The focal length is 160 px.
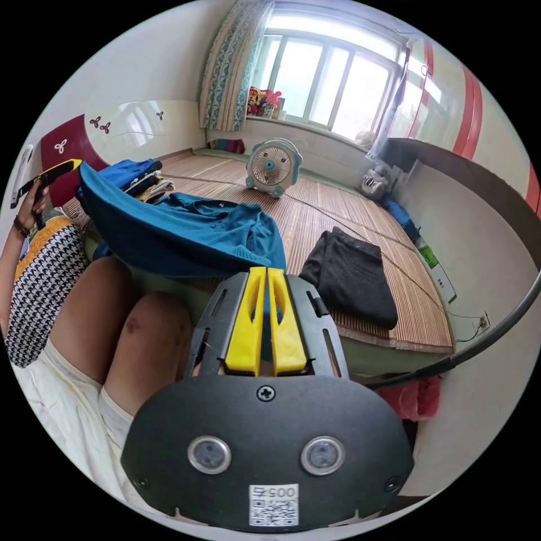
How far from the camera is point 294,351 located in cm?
6.4

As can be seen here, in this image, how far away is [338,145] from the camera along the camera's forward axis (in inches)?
45.46

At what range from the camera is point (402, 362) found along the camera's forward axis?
34.0cm

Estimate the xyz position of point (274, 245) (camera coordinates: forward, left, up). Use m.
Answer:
(0.462, -0.007, 0.080)

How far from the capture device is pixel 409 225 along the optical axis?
0.876m

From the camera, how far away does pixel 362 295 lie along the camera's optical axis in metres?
0.384

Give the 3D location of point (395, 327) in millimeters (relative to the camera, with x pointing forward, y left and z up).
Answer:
(375, -370, -164)

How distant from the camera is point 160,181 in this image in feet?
1.692

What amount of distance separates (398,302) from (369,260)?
7.26 inches

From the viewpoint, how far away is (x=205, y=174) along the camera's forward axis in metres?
0.835

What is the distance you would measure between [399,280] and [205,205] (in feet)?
2.638

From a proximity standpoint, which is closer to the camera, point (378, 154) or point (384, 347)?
point (384, 347)

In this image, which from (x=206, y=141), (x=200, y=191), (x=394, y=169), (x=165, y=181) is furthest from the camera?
(x=206, y=141)

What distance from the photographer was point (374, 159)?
996mm

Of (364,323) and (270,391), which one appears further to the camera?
(364,323)

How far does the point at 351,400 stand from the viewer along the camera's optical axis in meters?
0.040

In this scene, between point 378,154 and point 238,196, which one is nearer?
point 238,196

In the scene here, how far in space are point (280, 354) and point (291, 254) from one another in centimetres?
43.3

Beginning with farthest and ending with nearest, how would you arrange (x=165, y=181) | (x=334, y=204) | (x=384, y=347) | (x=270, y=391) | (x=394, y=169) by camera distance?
(x=394, y=169)
(x=334, y=204)
(x=165, y=181)
(x=384, y=347)
(x=270, y=391)

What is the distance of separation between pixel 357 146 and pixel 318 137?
15.31 inches

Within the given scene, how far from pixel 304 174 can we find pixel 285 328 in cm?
150.6

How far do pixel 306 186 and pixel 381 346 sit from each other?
1025mm

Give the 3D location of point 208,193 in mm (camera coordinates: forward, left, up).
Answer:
(651, 298, 369)
